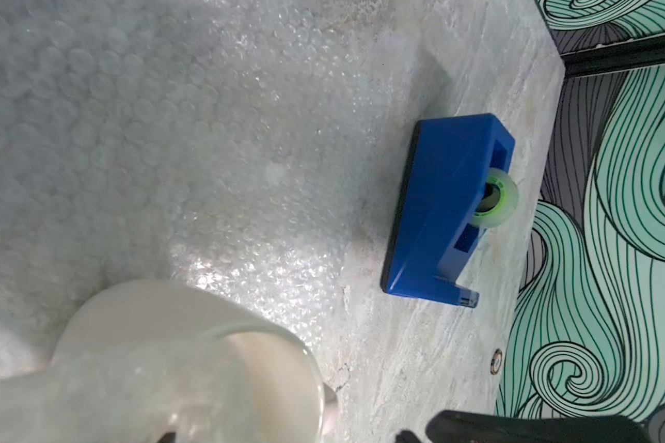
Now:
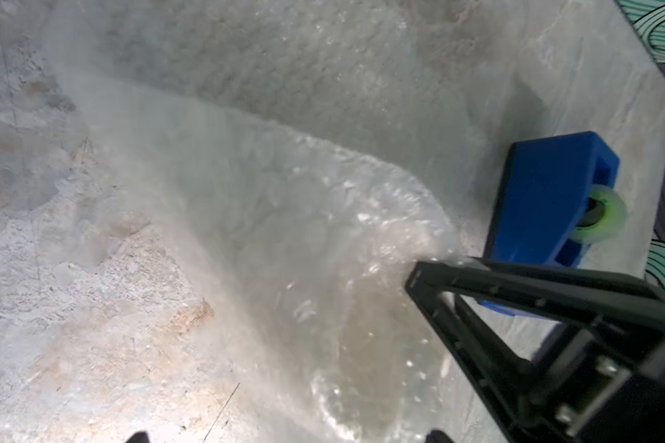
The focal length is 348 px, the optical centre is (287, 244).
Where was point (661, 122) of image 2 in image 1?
[551, 90]
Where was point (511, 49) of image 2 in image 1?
[416, 15]
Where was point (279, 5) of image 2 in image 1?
out of view
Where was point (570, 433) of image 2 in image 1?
moved
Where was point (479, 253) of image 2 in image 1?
[385, 241]
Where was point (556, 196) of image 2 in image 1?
[457, 181]
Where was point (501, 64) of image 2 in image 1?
[406, 31]
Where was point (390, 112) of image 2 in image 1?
[279, 92]
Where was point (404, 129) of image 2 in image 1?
[298, 113]
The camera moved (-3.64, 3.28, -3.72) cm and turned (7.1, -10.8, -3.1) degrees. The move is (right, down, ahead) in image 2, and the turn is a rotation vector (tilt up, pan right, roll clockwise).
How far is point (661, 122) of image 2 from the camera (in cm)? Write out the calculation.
Same point in image 1: (551, 90)
Lens distortion: small, but non-square pixels can throw off triangulation
Depth ≈ 53.1 cm
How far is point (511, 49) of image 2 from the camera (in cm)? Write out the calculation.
Same point in image 1: (416, 15)
Lens distortion: small, but non-square pixels can throw off triangulation
Depth ≈ 33.1 cm
